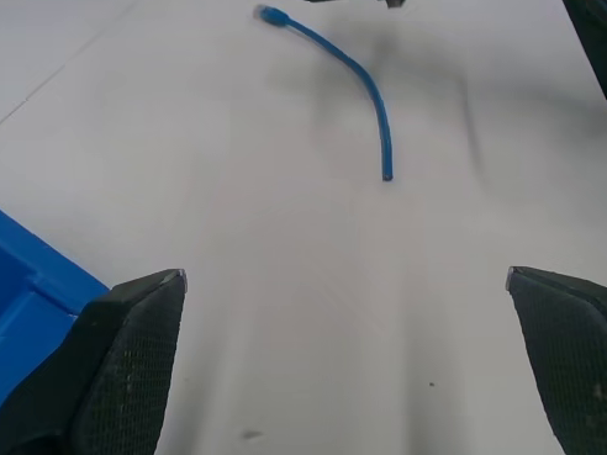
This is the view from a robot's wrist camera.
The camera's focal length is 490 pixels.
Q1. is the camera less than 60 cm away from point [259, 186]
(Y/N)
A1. Y

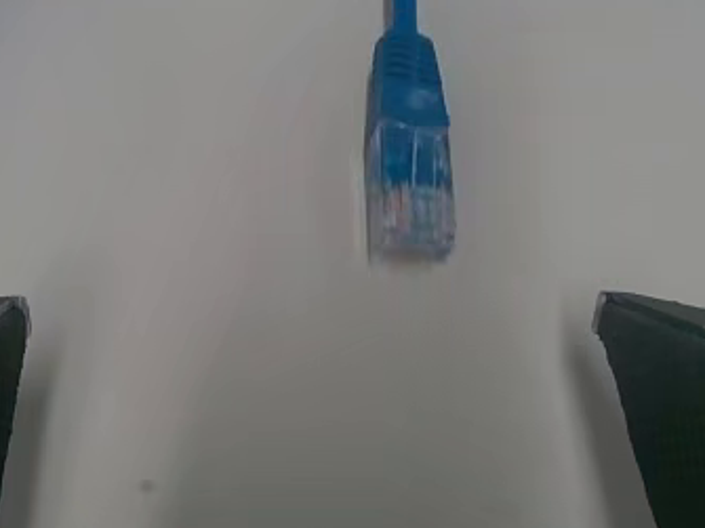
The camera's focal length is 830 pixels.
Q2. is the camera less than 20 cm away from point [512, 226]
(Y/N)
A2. Y

